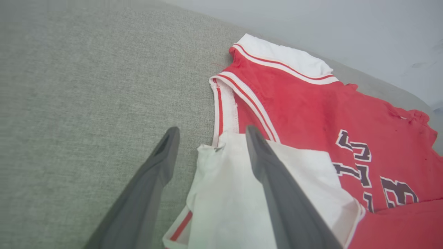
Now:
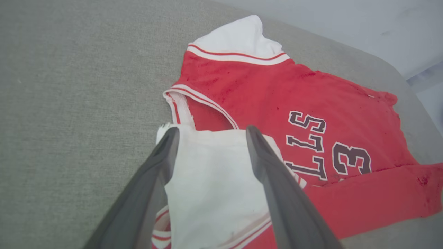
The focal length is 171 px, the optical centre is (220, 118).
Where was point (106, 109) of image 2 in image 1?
[63, 223]
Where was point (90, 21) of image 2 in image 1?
[66, 55]
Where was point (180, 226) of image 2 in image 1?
out of view
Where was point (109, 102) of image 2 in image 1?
[70, 208]
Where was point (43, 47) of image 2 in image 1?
out of view
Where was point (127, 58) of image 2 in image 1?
[112, 119]
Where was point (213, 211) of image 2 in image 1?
out of view
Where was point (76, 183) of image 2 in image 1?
out of view
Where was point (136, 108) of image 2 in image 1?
hidden
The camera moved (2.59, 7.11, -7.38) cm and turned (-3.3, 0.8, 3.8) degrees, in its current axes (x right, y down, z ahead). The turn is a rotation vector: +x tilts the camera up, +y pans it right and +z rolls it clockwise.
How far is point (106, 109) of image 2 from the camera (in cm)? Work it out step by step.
Same point in image 1: (63, 223)
Lens distortion: too large to triangulate
Depth ≈ 17.0 cm
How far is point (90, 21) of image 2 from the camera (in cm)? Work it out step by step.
Same point in image 1: (66, 55)
Lens distortion: too large to triangulate
Depth ≈ 21.8 cm
